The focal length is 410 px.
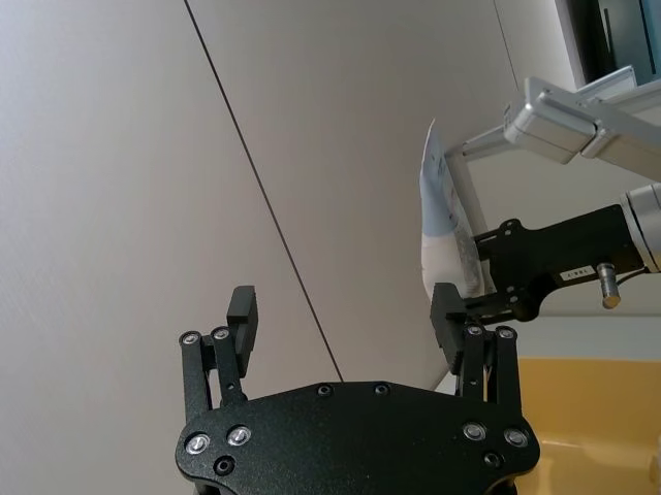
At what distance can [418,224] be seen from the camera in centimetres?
72.0

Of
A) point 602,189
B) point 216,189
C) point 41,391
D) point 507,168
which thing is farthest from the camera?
point 507,168

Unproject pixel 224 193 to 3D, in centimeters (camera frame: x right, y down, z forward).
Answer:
(-12.1, -6.4, 47.0)

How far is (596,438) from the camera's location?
1.478 ft

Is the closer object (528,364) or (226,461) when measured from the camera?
(226,461)

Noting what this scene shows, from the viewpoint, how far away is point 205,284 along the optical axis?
43.9cm

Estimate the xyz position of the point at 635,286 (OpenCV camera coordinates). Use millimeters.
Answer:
(506, 62, 664)

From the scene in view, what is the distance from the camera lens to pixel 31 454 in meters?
0.324

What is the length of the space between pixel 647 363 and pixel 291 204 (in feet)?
1.400

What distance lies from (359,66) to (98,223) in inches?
18.64

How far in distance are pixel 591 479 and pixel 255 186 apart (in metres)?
0.498

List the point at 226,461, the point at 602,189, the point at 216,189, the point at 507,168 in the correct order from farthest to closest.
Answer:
the point at 507,168
the point at 602,189
the point at 216,189
the point at 226,461

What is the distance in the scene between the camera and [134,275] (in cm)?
39.1

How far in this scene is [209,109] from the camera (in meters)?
0.467

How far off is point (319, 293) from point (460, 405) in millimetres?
441

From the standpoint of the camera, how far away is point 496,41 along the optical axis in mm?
1022

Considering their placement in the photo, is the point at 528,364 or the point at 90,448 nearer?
the point at 90,448

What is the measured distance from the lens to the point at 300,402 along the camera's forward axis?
0.120 metres

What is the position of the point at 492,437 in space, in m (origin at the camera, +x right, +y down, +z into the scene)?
(0.043, 0.051, 0.108)

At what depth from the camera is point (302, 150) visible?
559 millimetres

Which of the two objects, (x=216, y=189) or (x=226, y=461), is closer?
(x=226, y=461)

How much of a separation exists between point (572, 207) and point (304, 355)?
516mm

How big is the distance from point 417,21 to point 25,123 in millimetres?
705
